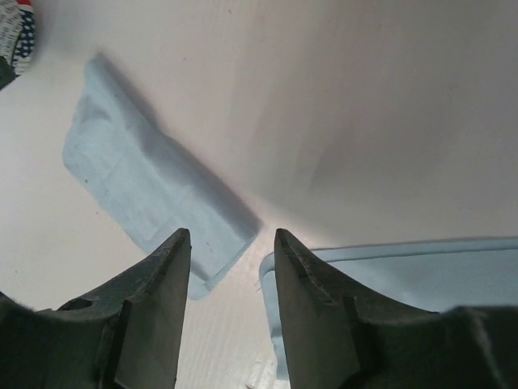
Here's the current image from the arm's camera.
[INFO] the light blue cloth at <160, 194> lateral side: Left.
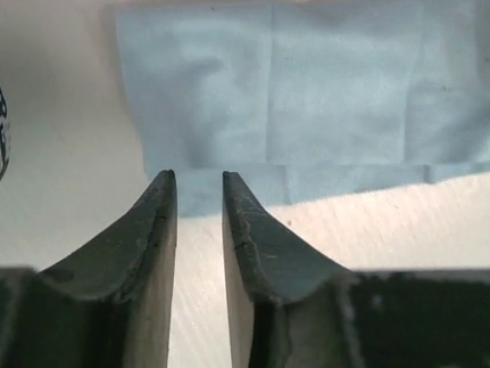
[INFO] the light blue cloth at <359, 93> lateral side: Right.
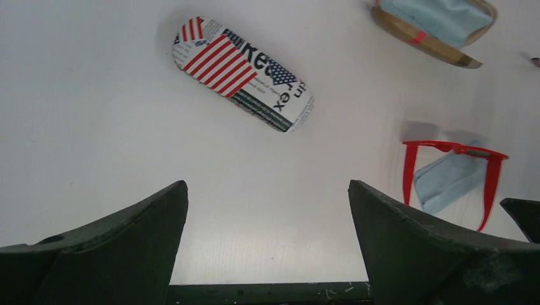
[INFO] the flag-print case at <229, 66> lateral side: Left.
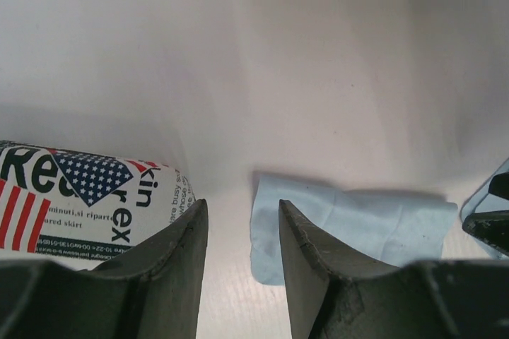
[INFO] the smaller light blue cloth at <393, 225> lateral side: Right.
